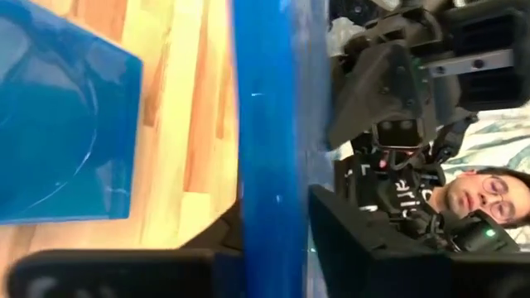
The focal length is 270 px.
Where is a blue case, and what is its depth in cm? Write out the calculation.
Location: (70, 78)
Edge pixels: (70, 23), (70, 219)
Span in pixels = 219 − 23 = 196 px
True span ≈ 13.7 cm
Distance from the camera = focal length × true span ÷ span in pixels = 270 × 13.7 ÷ 196 = 18.9 cm
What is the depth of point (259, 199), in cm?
6.8
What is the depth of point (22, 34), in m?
0.163
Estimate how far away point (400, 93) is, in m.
0.173
